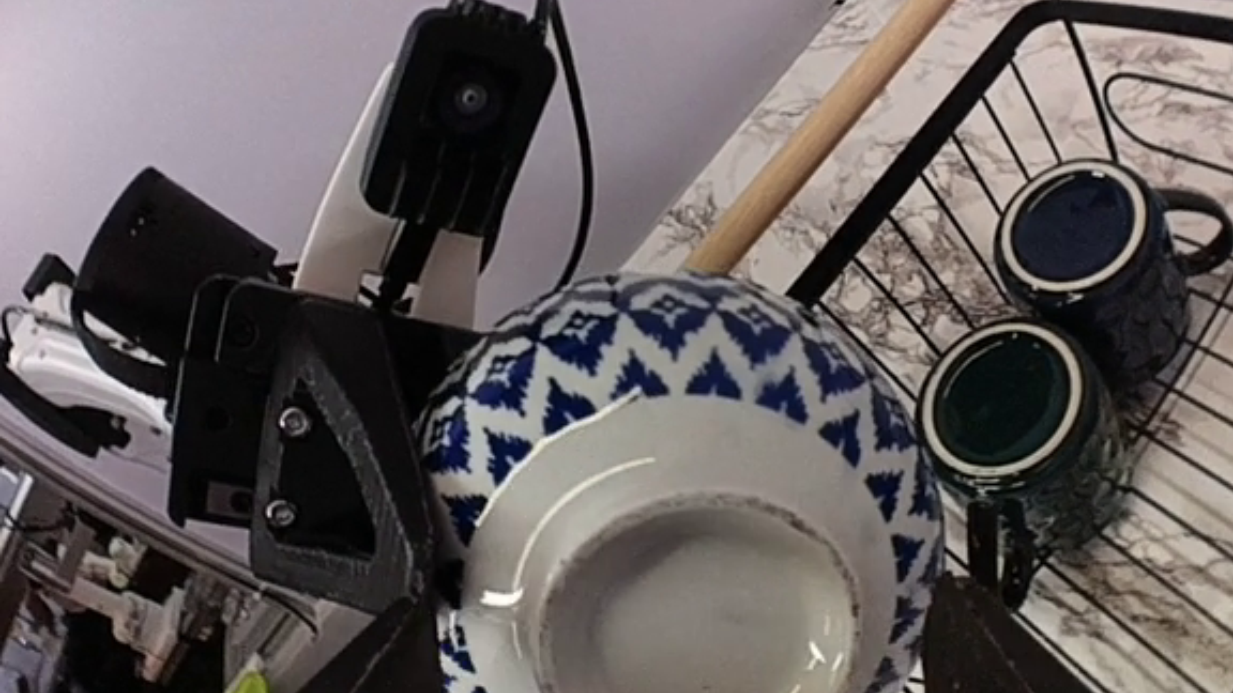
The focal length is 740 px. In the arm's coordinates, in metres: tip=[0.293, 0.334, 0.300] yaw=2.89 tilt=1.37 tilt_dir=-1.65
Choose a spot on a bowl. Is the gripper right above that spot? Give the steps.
Bowl: at (681, 480)
Where the gripper would land: (675, 635)
Offset right in the picture ≈ 0.010 m
Offset up in the picture ≈ 0.017 m
Picture right, in the arm's axes = (cos(yaw), sin(yaw)) = (cos(2.89), sin(2.89)) = (-0.969, 0.249)
Picture up, in the arm's axes = (-sin(yaw), cos(yaw)) = (-0.249, -0.969)
Move = offset right × picture right + offset up × picture up = 0.010 × (-0.969, 0.249) + 0.017 × (-0.249, -0.969) = (-0.014, -0.014) m
New position = tip + move = (0.293, 0.334) + (-0.014, -0.014) = (0.279, 0.320) m
Distance to move = √((-0.014)² + (-0.014)²) = 0.01980 m
Lined up (within 0.02 m)? 0.01980 < 0.02, so yes
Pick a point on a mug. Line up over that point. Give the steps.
Mug: at (1086, 257)
Where the gripper would land: (675, 635)
Offset right in the picture ≈ 0.085 m
Offset up in the picture ≈ 0.175 m
Picture right, in the arm's axes = (cos(yaw), sin(yaw)) = (cos(2.89), sin(2.89)) = (-0.969, 0.249)
Picture up, in the arm's axes = (-sin(yaw), cos(yaw)) = (-0.249, -0.969)
Move = offset right × picture right + offset up × picture up = 0.085 × (-0.969, 0.249) + 0.175 × (-0.249, -0.969) = (-0.126, -0.148) m
New position = tip + move = (0.293, 0.334) + (-0.126, -0.148) = (0.167, 0.186) m
Distance to move = √((-0.126)² + (-0.148)²) = 0.194 m
Lined up to begin with (within 0.02 m)? 0.194 ≥ 0.02, so no
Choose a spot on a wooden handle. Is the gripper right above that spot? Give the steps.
Wooden handle: at (915, 20)
Where the gripper would land: (675, 635)
Offset right in the picture ≈ 0.074 m
Offset up in the picture ≈ 0.269 m
Picture right, in the arm's axes = (cos(yaw), sin(yaw)) = (cos(2.89), sin(2.89)) = (-0.969, 0.249)
Picture up, in the arm's axes = (-sin(yaw), cos(yaw)) = (-0.249, -0.969)
Move = offset right × picture right + offset up × picture up = 0.074 × (-0.969, 0.249) + 0.269 × (-0.249, -0.969) = (-0.139, -0.242) m
New position = tip + move = (0.293, 0.334) + (-0.139, -0.242) = (0.154, 0.092) m
Distance to move = √((-0.139)² + (-0.242)²) = 0.279 m
Lined up (within 0.02 m)? 0.279 ≥ 0.02, so no
